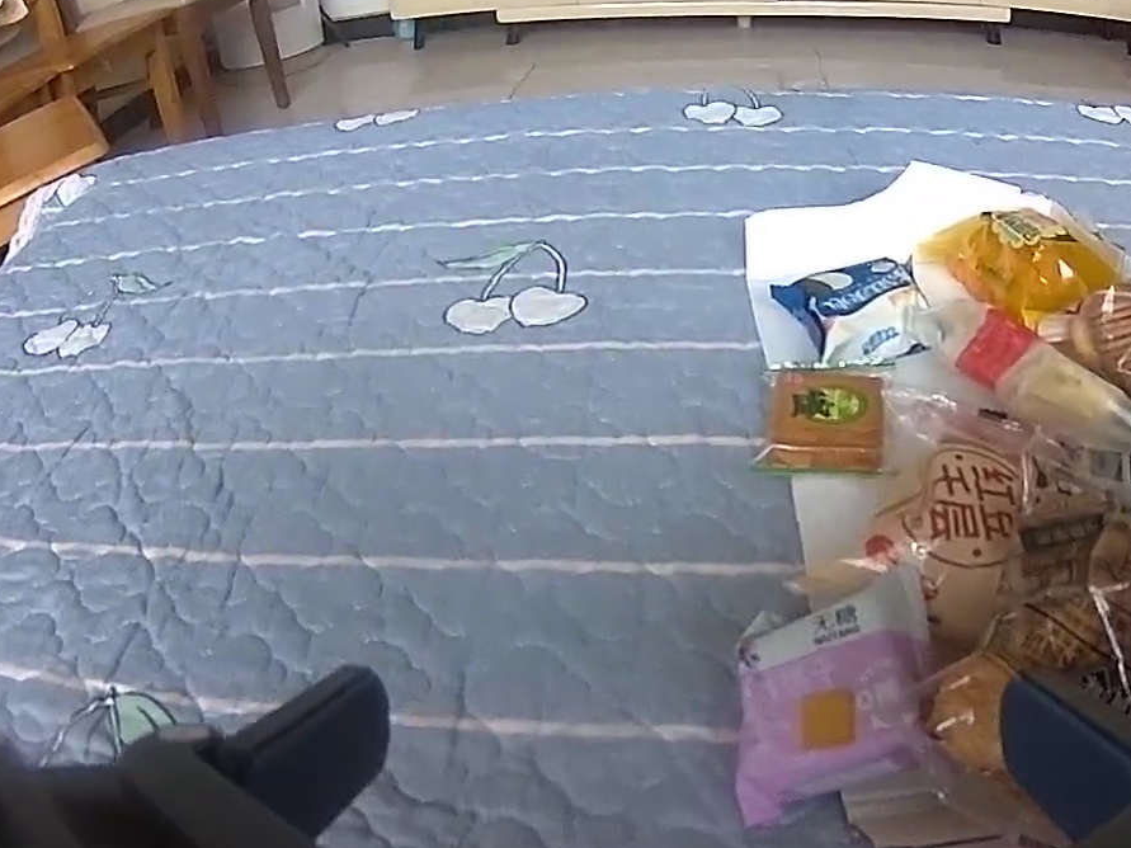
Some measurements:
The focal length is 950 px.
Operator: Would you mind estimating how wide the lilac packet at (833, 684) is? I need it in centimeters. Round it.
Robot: 5 centimeters, roughly.
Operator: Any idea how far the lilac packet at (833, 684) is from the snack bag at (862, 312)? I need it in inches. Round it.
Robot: roughly 7 inches
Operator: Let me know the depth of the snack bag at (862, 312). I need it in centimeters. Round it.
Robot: 38 centimeters from the camera.
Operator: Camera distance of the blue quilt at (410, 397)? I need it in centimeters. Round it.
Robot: Close to 40 centimeters.
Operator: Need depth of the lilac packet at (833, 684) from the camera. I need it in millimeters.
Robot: 237 millimeters, roughly.
